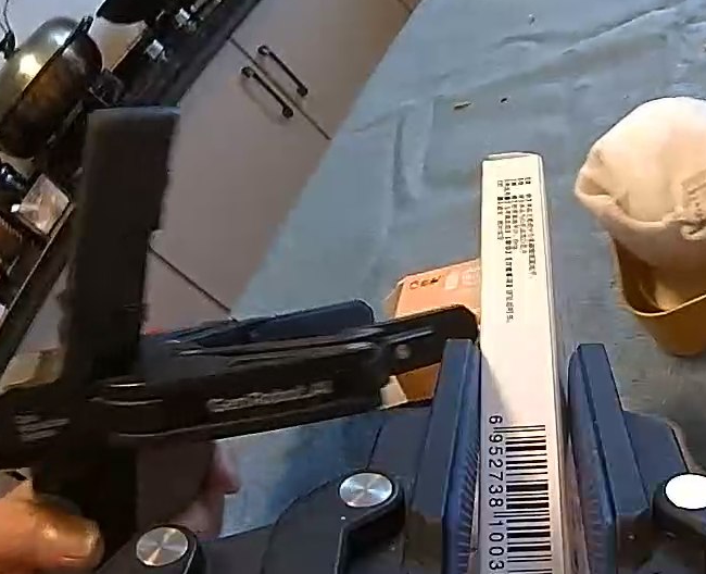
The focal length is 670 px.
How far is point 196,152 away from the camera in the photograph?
1.093 m

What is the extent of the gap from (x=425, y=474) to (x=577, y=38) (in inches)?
14.60

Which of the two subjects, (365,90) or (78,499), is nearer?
(78,499)

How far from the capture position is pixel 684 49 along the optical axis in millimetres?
302

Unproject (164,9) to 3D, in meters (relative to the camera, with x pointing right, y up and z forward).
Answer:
(-0.439, 0.579, 1.334)

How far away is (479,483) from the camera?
3.89 inches

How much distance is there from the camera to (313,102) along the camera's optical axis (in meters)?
1.246

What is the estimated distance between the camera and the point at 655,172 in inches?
7.56

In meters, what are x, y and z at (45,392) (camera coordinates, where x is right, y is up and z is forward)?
(-0.090, -0.033, 0.177)

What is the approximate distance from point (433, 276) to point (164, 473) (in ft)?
0.454

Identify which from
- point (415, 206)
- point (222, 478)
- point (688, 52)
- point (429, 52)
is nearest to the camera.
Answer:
point (222, 478)

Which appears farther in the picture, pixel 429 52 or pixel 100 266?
pixel 429 52

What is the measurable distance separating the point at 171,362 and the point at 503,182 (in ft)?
0.369

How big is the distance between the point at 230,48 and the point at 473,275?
1.000 metres

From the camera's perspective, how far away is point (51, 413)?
178 millimetres

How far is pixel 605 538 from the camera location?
7.1 cm

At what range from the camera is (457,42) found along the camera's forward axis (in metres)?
0.493
